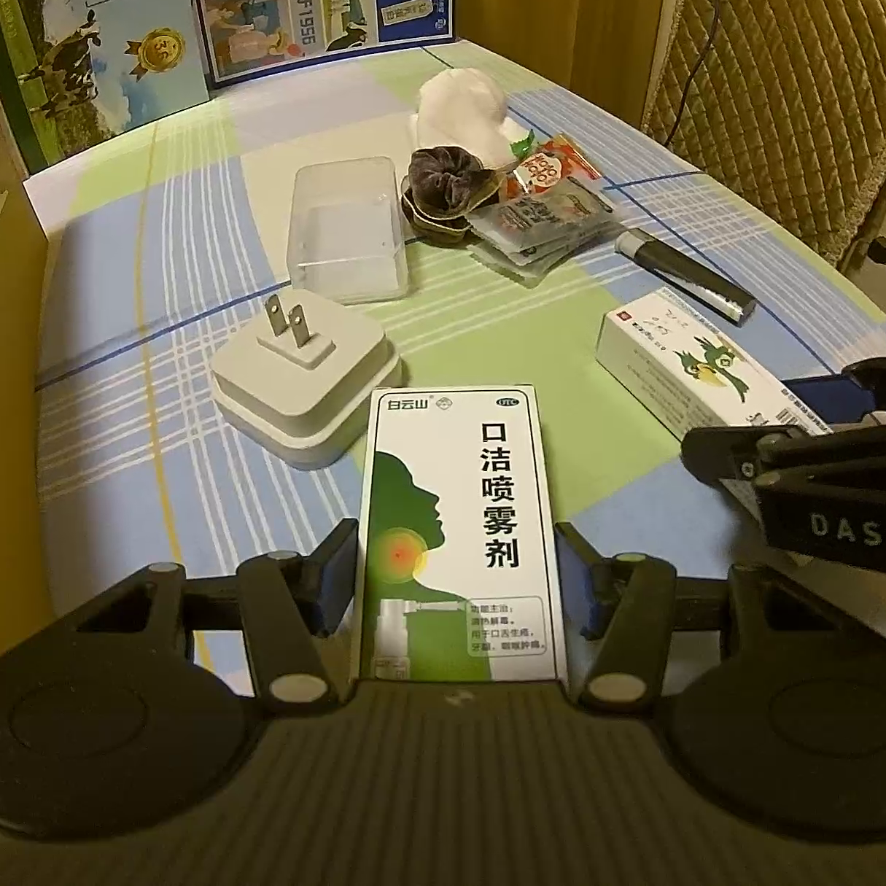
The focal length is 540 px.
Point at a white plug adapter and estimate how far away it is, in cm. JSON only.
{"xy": [296, 377], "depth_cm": 19.1}
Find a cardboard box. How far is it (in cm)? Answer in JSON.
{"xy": [458, 591], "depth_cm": 13.4}
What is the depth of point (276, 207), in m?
0.313
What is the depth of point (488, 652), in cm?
12.3
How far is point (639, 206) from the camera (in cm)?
31.7
